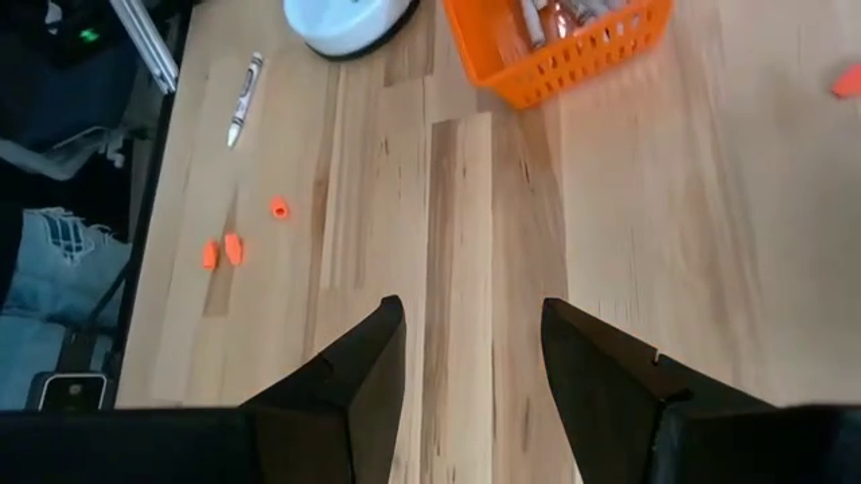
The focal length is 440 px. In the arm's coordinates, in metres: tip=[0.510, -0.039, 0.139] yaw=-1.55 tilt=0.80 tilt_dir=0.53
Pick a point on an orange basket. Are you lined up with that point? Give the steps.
Orange basket: at (525, 73)
Going straight down, the gripper lands at: (580, 352)
Gap right in the image ~ -0.005 m
Gap up in the image ~ 0.142 m
Image right, in the arm's axes = (cos(yaw), sin(yaw)) = (cos(-1.55), sin(-1.55)) = (0.021, -1.000)
Image up, in the arm's axes = (-sin(yaw), cos(yaw)) = (1.000, 0.021)
Move = gap right * image right + gap up * image up = -0.005 * (0.021, -1.000) + 0.142 * (1.000, 0.021) = (0.142, 0.008) m
Goal = tip + move = (0.510, -0.039) + (0.142, 0.008) = (0.652, -0.031) m
Length of the move = sqrt(0.142**2 + 0.008**2) = 0.142 m
Lined up (within 0.02 m)? 0.142 >= 0.02, so no
